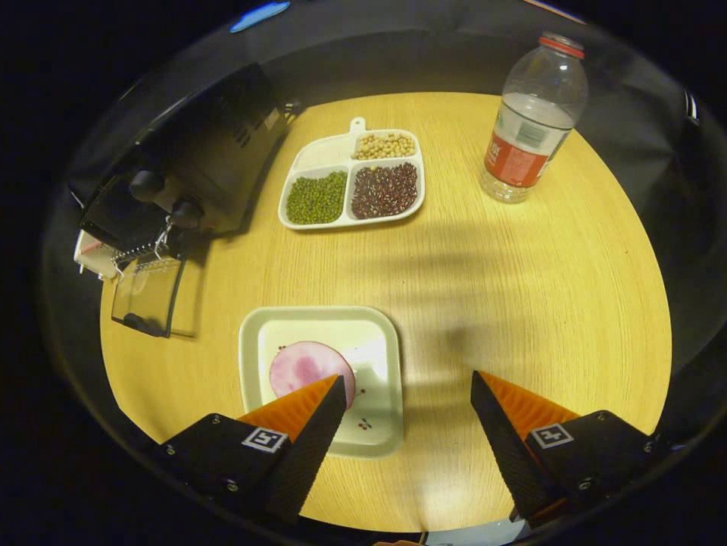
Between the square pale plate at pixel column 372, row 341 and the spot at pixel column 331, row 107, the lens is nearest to the square pale plate at pixel column 372, row 341.
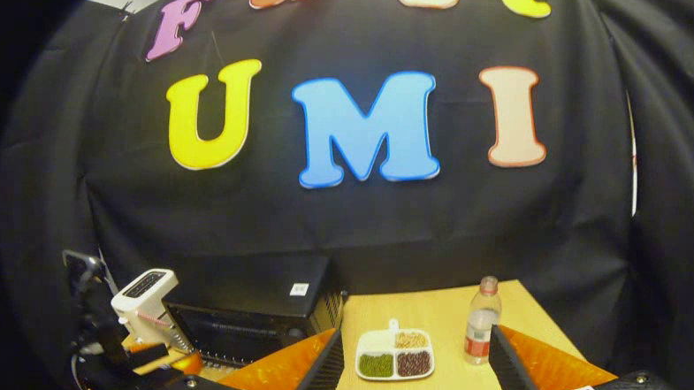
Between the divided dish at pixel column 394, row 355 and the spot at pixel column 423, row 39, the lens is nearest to the divided dish at pixel column 394, row 355.
